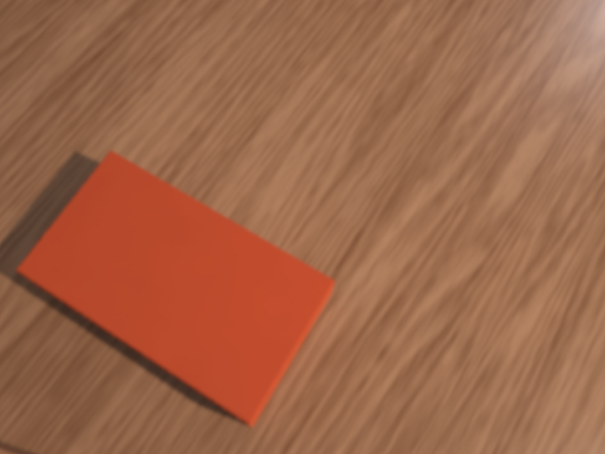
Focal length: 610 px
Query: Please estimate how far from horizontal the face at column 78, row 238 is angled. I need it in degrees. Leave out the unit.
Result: 0
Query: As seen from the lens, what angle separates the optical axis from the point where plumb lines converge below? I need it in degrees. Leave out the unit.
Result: 20
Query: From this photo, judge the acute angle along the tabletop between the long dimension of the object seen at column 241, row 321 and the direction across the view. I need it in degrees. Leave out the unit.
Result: 31
